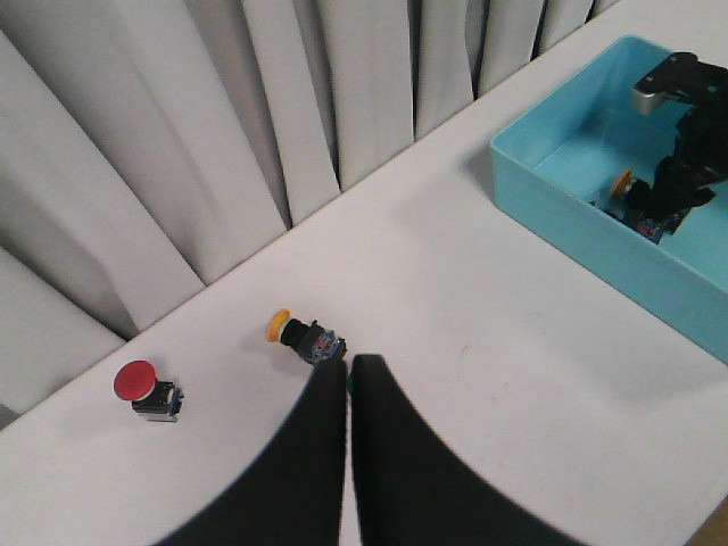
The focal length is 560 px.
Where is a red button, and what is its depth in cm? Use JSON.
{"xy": [134, 381], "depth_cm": 51.1}
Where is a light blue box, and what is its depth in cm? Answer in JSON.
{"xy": [560, 156], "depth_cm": 67.4}
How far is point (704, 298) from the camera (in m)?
0.474
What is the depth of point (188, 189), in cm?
53.3
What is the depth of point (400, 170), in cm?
71.4
